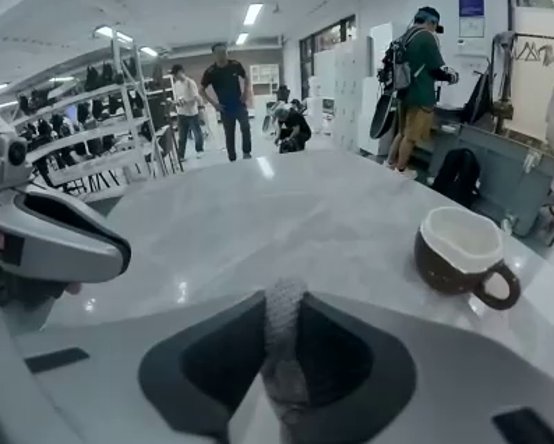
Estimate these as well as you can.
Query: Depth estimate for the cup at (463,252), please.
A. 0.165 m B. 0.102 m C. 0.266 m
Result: A. 0.165 m
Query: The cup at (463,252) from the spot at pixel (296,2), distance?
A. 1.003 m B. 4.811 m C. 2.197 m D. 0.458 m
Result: B. 4.811 m
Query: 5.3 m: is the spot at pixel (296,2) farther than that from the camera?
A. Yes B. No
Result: B. No
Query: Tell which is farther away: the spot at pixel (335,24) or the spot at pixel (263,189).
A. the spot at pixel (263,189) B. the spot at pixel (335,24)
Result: B. the spot at pixel (335,24)
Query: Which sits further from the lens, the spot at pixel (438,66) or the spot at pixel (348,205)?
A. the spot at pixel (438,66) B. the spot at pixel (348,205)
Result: A. the spot at pixel (438,66)
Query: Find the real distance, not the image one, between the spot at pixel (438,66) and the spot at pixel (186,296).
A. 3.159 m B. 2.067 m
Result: B. 2.067 m
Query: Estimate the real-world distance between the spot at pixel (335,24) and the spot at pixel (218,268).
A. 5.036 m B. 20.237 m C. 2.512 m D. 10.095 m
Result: A. 5.036 m
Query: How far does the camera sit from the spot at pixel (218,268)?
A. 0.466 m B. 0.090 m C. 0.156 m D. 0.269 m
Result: D. 0.269 m
